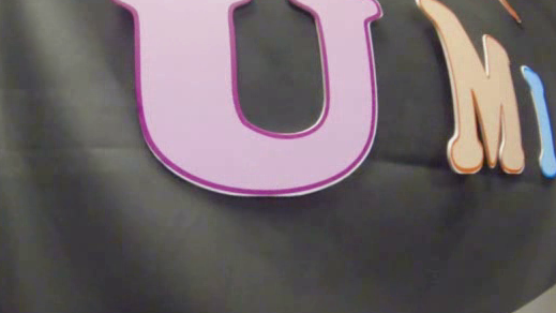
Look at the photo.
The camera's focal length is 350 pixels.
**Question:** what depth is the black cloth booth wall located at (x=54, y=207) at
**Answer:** About 0.26 meters.

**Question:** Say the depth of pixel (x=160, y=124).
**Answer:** About 0.30 meters.

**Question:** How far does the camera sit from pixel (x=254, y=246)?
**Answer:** About 0.32 meters.

